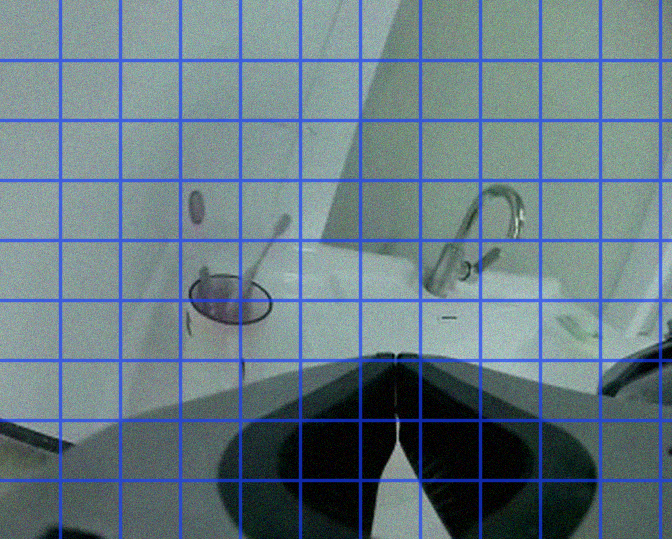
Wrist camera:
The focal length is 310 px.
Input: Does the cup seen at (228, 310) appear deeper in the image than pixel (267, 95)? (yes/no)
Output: no
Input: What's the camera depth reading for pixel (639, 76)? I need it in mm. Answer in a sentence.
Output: The z-distance from the camera to pixel (639, 76) is 706 millimetres.
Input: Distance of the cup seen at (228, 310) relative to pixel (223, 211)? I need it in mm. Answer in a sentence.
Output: A string stretched from pixel (223, 211) to the cup seen at (228, 310) would measure 275 millimetres.
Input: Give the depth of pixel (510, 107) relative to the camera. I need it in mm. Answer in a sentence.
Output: The distance from the camera to pixel (510, 107) is 676 millimetres.
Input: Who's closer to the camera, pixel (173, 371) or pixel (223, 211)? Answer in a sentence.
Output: Between pixel (173, 371) and pixel (223, 211), the one that comes first in depth is pixel (173, 371).
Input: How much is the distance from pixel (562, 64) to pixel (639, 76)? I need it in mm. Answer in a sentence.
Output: The Euclidean distance from pixel (562, 64) to pixel (639, 76) measures 544 millimetres.
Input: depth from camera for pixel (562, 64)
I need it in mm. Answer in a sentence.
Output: By my estimate, pixel (562, 64) is 638 millimetres from the camera.
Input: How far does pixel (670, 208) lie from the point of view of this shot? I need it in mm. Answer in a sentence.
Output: The camera depth at pixel (670, 208) is 943 millimetres.
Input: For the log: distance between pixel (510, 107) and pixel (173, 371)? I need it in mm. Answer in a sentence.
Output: Taking depth into account, pixel (510, 107) and pixel (173, 371) are 906 millimetres apart.
